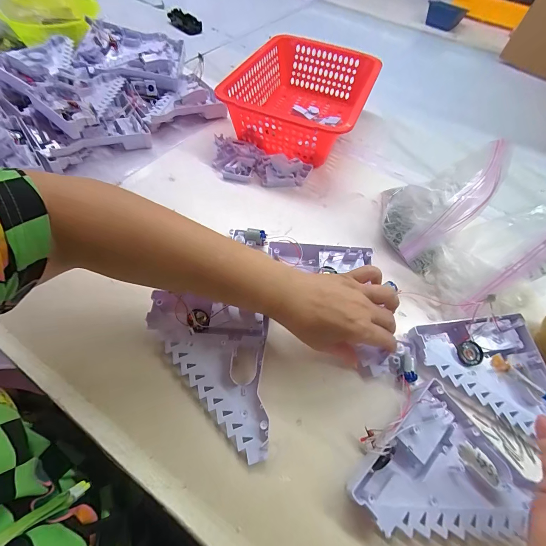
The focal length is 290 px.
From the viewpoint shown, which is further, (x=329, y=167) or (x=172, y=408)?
(x=329, y=167)

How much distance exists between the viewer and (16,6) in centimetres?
61.4

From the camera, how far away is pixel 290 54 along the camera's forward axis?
59.7cm

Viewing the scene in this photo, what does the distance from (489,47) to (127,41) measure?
3.445 ft

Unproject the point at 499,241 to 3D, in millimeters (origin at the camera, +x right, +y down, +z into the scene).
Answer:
(271, -37, 345)

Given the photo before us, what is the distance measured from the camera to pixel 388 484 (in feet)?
0.836

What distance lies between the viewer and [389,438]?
26.0cm

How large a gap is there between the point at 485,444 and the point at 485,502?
0.149 feet

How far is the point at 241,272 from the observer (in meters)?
0.257

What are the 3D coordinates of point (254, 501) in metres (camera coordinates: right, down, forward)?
(-0.017, 0.200, 0.253)

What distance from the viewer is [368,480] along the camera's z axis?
25.7cm

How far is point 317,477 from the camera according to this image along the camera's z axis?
267 millimetres

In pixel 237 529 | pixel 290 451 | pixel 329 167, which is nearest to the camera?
pixel 237 529

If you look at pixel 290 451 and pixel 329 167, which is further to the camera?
pixel 329 167

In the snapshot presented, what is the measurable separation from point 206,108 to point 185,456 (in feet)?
1.805

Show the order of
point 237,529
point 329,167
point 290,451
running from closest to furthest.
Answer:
point 237,529, point 290,451, point 329,167

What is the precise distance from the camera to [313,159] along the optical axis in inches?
19.36

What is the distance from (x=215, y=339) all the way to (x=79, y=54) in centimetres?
62.5

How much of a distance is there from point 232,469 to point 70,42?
0.808 m

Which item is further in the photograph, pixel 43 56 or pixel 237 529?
pixel 43 56

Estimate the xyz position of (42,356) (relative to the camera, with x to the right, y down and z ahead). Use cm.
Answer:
(-24.4, 8.8, 30.6)

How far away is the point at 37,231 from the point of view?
21.1cm

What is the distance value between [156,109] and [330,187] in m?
0.343
